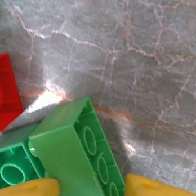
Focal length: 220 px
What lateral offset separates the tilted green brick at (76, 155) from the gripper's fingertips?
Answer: 0.6 centimetres to the left.
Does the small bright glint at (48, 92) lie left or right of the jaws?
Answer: Left.
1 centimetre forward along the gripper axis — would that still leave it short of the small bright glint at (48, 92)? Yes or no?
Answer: Yes.
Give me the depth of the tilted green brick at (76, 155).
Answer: 8.3 centimetres.
